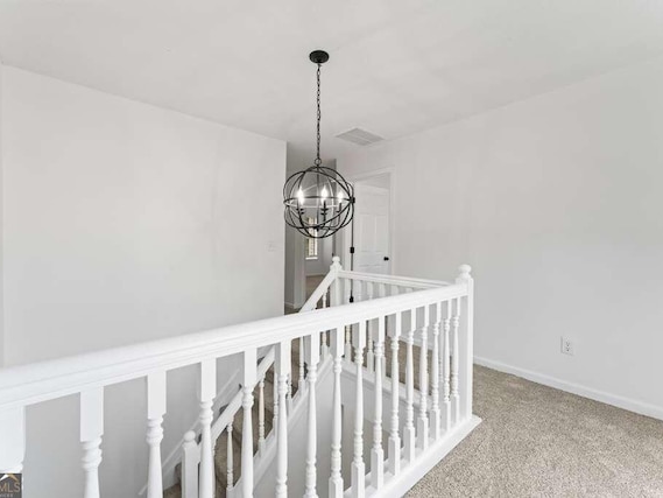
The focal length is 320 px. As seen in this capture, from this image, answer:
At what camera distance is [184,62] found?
211 centimetres

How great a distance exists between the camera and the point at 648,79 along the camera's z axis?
86.2 inches

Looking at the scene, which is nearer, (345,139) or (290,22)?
(290,22)

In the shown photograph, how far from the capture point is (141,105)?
8.74 feet

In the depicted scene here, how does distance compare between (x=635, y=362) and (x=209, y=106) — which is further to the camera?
(x=209, y=106)

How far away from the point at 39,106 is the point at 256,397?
2.81m

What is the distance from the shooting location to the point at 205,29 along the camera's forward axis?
1.79 metres

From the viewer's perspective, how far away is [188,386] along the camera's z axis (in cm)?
296

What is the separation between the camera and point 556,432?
6.45 ft

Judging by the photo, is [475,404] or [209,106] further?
[209,106]

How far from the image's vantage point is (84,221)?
2404 mm

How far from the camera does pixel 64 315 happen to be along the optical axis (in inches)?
91.1

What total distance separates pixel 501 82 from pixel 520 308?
5.92 feet

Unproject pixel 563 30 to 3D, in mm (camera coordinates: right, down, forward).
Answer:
(1319, -1245, 1877)

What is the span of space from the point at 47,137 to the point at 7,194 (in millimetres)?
483

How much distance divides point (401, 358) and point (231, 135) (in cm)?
272

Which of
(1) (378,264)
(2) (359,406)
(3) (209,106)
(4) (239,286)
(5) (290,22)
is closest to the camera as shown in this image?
(2) (359,406)

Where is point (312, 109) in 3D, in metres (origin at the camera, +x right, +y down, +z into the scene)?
(-0.17, -1.26, 2.87)

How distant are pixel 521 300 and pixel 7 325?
3.85m

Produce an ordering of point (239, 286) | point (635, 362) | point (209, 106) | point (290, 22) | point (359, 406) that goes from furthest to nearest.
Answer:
point (239, 286) > point (209, 106) > point (635, 362) > point (290, 22) > point (359, 406)

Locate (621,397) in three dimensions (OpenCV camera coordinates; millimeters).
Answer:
(1997, 1022, 2284)

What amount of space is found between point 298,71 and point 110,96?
156 centimetres

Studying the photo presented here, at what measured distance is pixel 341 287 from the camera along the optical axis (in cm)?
272
